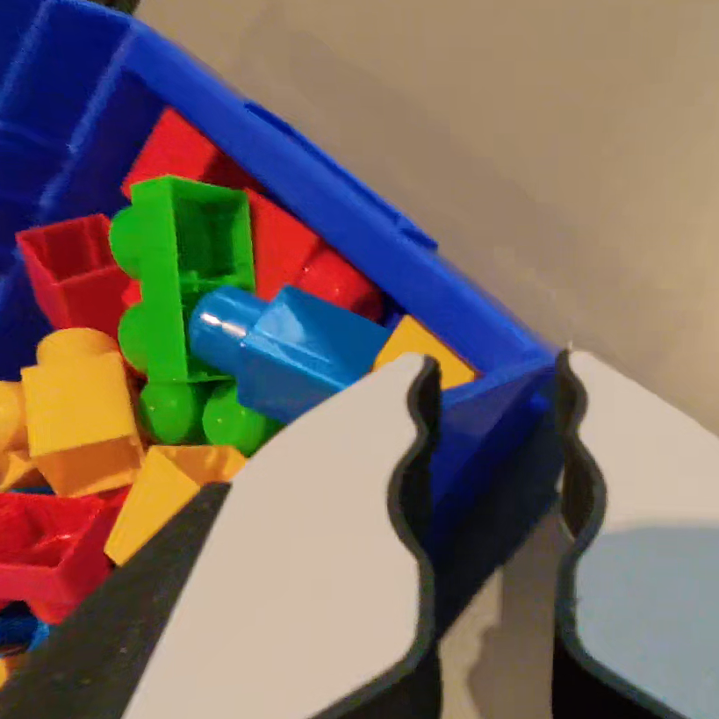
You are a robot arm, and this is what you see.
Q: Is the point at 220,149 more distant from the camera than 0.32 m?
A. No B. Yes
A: A.
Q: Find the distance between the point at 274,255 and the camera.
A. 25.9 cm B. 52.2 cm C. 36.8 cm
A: A.
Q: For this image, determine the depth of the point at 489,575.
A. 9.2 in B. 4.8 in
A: A.
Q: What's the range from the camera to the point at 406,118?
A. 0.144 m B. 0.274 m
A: B.
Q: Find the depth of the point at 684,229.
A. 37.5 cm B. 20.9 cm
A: B.
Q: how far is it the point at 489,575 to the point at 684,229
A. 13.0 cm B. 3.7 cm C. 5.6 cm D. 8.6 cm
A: A.
